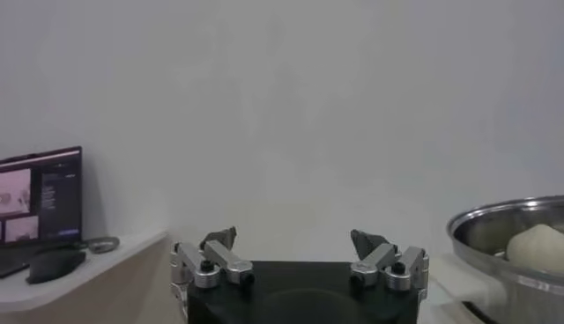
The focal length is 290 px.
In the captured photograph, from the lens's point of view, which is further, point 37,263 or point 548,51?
point 548,51

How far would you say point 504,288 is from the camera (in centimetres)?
26.4

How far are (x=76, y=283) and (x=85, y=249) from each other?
6.71 inches

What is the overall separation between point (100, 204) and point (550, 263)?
926mm

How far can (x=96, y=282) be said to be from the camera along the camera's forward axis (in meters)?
0.79

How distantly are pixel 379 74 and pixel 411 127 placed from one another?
140mm

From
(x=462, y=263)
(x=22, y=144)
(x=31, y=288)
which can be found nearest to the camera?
(x=462, y=263)

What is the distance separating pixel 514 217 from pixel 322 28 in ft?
1.72

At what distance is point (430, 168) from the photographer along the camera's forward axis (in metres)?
0.65

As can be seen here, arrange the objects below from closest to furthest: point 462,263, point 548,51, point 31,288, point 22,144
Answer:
1. point 462,263
2. point 31,288
3. point 548,51
4. point 22,144

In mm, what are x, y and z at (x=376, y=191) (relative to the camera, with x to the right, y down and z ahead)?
(217, 66, 675)

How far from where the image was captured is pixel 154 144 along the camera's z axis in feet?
2.45

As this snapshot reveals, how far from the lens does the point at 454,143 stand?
64.2cm

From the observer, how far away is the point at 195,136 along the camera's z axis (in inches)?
28.70

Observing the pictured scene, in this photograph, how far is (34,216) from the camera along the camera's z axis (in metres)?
0.76

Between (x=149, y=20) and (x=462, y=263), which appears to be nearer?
(x=462, y=263)

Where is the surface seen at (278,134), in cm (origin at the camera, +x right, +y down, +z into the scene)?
(-1.3, -7.0, 69.9)

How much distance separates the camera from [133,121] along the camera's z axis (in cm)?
75.0

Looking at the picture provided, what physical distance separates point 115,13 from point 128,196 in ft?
1.56

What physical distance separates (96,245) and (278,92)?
52.4 centimetres

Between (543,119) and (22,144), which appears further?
(22,144)

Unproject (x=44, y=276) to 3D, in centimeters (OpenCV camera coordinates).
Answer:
(-40.2, 19.1, 48.2)

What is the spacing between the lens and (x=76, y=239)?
2.393 feet
